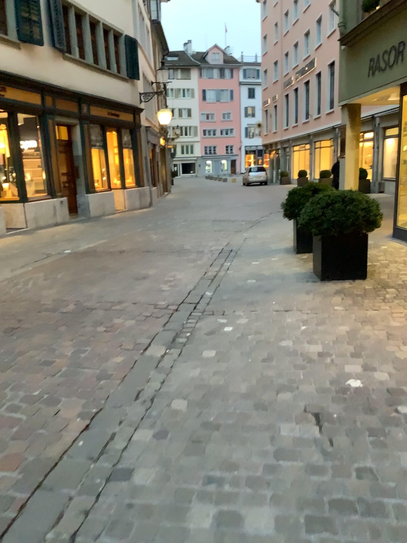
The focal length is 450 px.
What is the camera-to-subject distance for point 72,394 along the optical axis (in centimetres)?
266

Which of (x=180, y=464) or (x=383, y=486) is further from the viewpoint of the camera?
(x=180, y=464)

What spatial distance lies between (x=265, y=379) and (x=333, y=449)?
76 centimetres

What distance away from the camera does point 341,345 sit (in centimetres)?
318

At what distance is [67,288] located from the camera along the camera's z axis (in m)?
4.85

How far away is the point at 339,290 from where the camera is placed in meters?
4.55

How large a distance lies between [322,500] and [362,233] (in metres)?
3.57

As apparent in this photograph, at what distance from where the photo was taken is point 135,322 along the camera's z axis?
3875 mm

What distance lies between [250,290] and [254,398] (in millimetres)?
2276

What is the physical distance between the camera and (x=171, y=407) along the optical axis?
250 centimetres

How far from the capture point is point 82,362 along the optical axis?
3.09 meters

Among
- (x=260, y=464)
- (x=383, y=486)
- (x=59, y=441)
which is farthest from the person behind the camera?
(x=59, y=441)

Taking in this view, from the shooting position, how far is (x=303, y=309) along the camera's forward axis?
13.2 ft

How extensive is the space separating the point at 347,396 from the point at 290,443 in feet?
1.85

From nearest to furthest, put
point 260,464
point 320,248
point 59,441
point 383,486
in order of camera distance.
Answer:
point 383,486 → point 260,464 → point 59,441 → point 320,248

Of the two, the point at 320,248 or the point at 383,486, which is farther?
the point at 320,248

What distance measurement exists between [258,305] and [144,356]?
56.5 inches

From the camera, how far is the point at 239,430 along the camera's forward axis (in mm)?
2238

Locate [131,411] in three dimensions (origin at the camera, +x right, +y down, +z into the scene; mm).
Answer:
(-392, 803, 2471)

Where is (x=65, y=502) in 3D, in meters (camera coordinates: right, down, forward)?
(-0.55, 0.95, 1.81)

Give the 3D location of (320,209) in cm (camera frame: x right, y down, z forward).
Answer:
(130, -61, 496)

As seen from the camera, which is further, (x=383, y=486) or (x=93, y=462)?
(x=93, y=462)

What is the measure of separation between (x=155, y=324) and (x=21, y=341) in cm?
106
